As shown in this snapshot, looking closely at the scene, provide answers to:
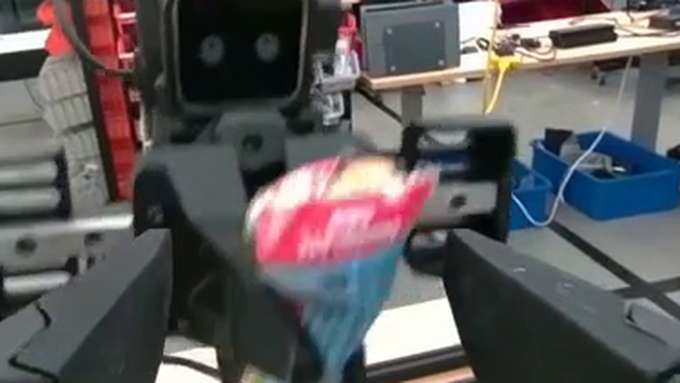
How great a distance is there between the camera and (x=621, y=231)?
2.610 m

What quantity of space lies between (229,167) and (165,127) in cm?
3.6

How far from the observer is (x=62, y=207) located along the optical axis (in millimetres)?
172

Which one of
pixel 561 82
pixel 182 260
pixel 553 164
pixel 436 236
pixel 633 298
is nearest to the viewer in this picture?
pixel 182 260

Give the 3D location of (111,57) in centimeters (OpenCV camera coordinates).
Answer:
(-90.7, -53.1, 218.7)

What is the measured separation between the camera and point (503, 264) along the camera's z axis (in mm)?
93

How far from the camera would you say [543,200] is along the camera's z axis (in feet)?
8.807

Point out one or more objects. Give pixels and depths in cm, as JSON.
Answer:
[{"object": "bar", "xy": [332, 231], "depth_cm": 10.6}]

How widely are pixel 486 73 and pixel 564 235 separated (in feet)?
2.591

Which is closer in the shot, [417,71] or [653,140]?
[417,71]

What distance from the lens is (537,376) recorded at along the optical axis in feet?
0.276

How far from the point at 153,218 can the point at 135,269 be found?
0.082 meters

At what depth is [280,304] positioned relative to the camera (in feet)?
0.390

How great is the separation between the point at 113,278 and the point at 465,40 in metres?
2.580

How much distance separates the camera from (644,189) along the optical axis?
2.702 metres

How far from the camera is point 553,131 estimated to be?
3.046 meters

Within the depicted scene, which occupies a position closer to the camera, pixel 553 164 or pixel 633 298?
pixel 633 298

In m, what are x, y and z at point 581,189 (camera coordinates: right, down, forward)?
(1.044, -0.015, 2.763)
